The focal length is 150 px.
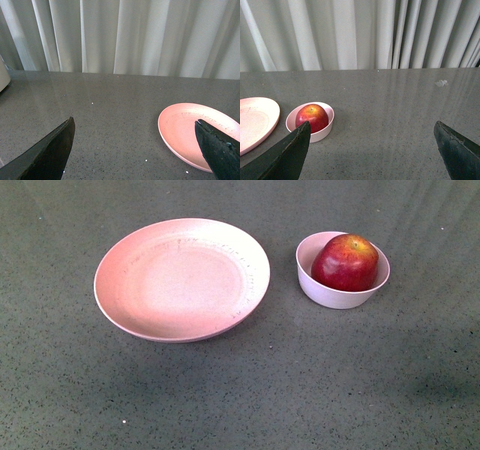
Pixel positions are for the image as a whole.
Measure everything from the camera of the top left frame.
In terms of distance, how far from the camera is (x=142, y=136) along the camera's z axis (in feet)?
1.317

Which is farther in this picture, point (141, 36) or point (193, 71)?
point (193, 71)

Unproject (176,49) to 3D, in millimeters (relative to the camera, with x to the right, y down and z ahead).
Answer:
(251, -186, 656)

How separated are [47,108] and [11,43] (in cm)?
45.0

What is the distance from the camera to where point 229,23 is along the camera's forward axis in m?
0.596

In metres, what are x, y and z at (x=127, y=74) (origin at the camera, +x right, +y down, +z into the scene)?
(0.041, -0.086, 0.740)

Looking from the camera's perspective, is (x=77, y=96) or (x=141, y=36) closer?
(x=77, y=96)

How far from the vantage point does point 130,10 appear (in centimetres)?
57.6

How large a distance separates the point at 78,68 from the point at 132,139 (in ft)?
1.658

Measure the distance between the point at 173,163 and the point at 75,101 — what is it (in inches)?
14.68

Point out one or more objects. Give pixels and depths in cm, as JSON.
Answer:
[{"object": "plate", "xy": [180, 127], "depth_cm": 42.3}]

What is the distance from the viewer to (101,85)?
2.119 ft

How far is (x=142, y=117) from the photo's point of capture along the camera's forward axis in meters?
0.463

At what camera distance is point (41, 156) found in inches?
2.60

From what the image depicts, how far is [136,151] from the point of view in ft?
1.185

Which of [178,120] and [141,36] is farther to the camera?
[141,36]

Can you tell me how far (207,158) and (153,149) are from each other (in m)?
0.298

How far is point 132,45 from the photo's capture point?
0.660 meters
